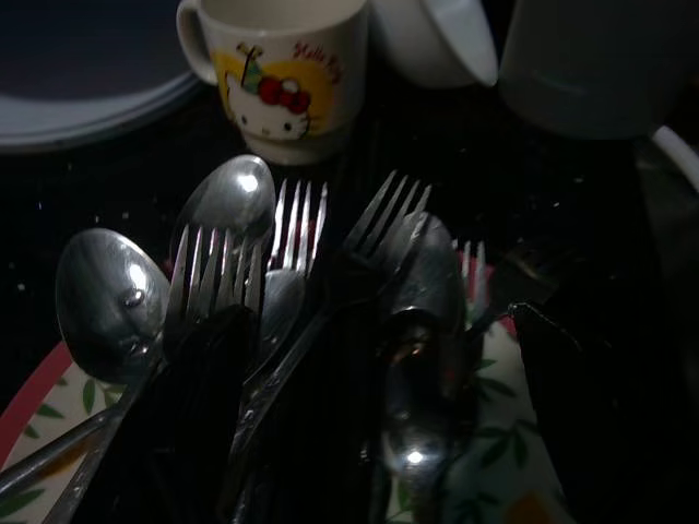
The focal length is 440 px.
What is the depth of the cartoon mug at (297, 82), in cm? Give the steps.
Actual size: about 7.4 cm
Edge pixels: (217, 82), (364, 82)
Size in the image = 364 - 217 = 147 px
Distance = focal length * actual size / size in the image = 440 * 7.4 / 147 = 22.1 cm
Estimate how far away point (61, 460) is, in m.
0.144
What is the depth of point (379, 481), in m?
0.134
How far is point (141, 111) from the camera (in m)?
0.269
